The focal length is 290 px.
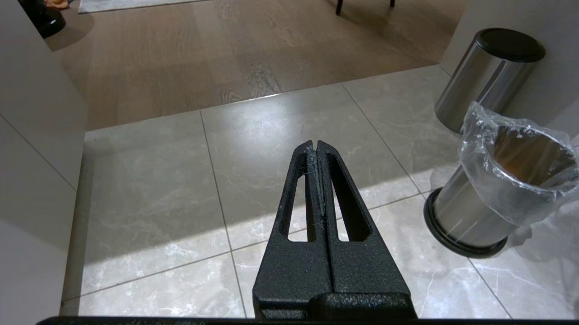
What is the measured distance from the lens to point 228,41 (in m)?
1.54

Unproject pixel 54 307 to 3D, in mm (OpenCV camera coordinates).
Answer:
(-477, 289, 601)

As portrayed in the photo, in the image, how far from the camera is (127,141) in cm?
104.7

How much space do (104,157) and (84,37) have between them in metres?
0.95

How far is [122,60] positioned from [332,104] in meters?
1.02

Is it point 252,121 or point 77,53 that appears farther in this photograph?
point 77,53

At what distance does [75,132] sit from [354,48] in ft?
4.17

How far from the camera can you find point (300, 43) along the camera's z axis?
1.54 metres

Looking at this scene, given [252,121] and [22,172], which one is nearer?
[22,172]

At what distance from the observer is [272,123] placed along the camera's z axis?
3.710 ft

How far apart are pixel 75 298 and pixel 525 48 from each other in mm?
1435

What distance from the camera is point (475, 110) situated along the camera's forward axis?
669 mm

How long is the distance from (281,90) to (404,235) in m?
0.76

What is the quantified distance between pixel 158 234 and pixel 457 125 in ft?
3.49

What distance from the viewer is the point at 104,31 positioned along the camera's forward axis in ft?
5.22

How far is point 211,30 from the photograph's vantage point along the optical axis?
162.1cm

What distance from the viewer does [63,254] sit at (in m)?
0.67

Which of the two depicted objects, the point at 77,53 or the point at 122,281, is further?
the point at 77,53

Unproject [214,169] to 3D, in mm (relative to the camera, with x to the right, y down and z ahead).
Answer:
(-244, 12, 974)

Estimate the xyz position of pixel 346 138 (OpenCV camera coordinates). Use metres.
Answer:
(0.212, -0.103, 1.083)

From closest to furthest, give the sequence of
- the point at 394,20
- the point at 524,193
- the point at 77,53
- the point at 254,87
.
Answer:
the point at 524,193, the point at 254,87, the point at 77,53, the point at 394,20

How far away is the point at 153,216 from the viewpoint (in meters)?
0.86

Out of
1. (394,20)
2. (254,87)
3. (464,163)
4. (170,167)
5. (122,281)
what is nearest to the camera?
(464,163)
